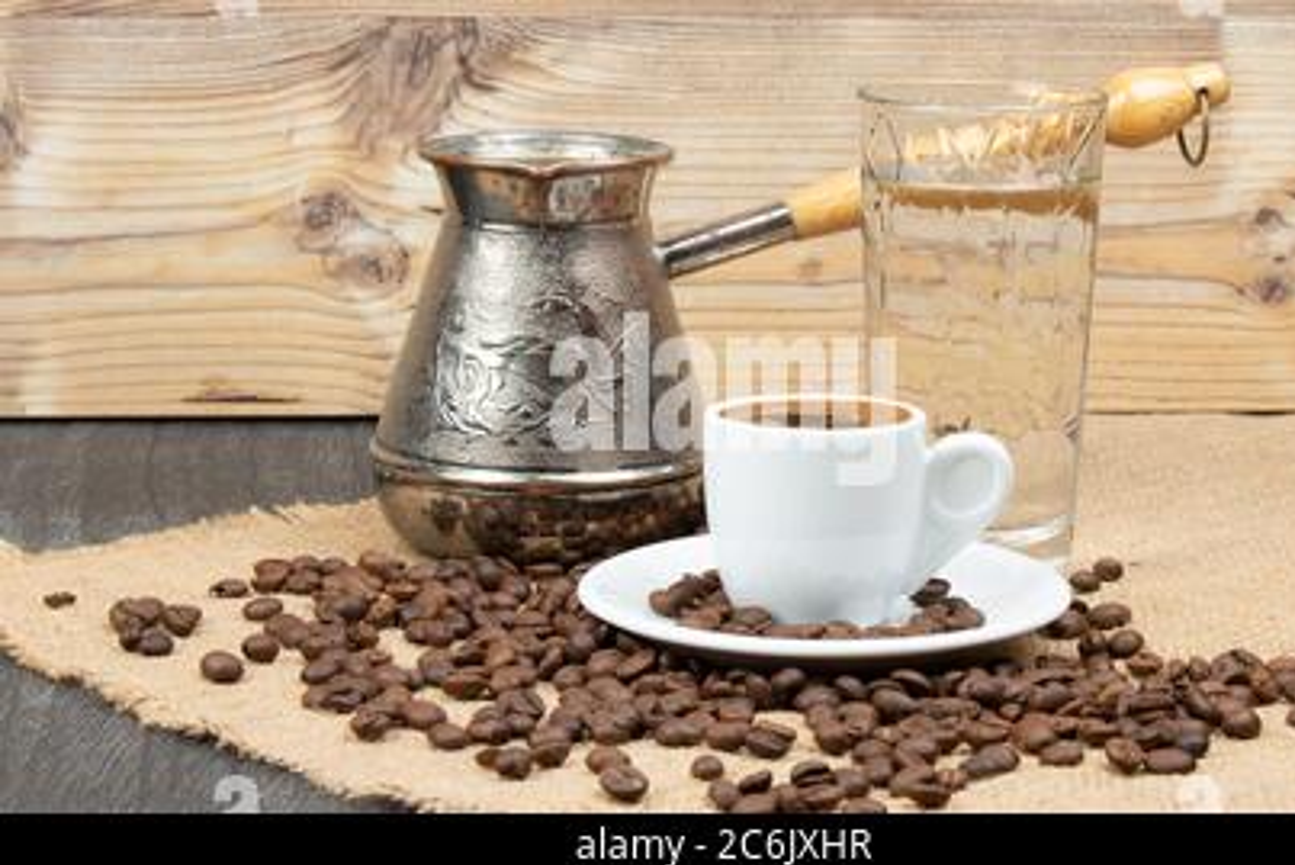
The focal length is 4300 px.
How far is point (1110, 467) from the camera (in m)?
1.294
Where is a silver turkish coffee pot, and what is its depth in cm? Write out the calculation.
Location: (618, 303)
Opposite edges: (374, 458), (1216, 65)
Size in the image = sqrt((1216 - 374)**2 + (458 - 65)**2) = 929 px
Real size ~ 24.8 cm
Depth = focal length * real size / size in the image = 4300 * 24.8 / 929 = 114.8 cm
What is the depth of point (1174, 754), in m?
0.987
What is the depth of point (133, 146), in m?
1.360
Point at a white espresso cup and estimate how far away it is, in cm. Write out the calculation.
Location: (840, 503)
Opposite edges: (708, 506), (1007, 496)
Size in the image = sqrt((1007 - 708)**2 + (506 - 496)**2) = 299 px
Real size ~ 7.4 cm
Depth = focal length * real size / size in the image = 4300 * 7.4 / 299 = 106.4 cm
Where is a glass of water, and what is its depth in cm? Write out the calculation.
Location: (988, 274)
Opposite edges: (962, 85), (1026, 551)
Size in the image = sqrt((1026 - 962)**2 + (551 - 85)**2) = 470 px
Real size ~ 12.5 cm
Depth = focal length * real size / size in the image = 4300 * 12.5 / 470 = 114.4 cm
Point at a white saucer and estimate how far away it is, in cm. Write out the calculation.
Location: (972, 580)
Opposite edges: (586, 606), (1068, 606)
Size in the image = 1068 - 586 = 482 px
Real size ~ 12.2 cm
Depth = focal length * real size / size in the image = 4300 * 12.2 / 482 = 108.8 cm
